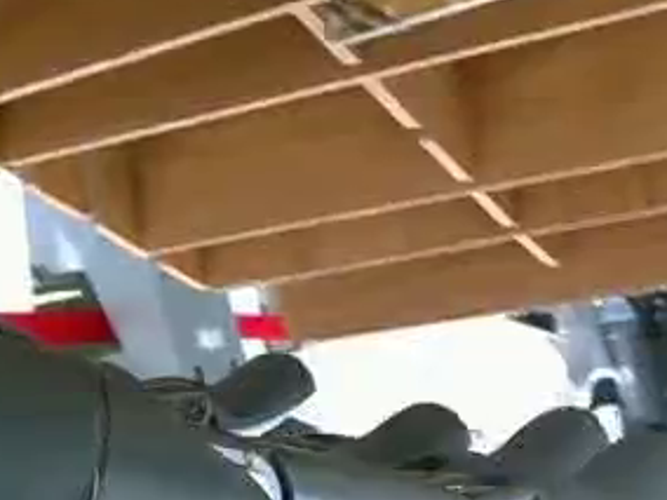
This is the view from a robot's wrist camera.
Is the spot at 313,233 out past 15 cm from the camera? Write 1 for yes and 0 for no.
1
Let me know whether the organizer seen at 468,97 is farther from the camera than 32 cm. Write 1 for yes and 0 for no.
0
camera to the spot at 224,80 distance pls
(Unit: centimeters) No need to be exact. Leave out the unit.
23
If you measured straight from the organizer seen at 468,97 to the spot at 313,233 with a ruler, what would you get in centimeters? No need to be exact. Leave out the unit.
7
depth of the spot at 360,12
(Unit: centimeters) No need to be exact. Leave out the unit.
13
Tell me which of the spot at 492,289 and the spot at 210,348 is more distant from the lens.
spot at 210,348
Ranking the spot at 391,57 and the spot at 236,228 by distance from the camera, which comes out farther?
spot at 236,228
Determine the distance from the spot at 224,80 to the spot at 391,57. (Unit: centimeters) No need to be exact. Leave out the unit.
5
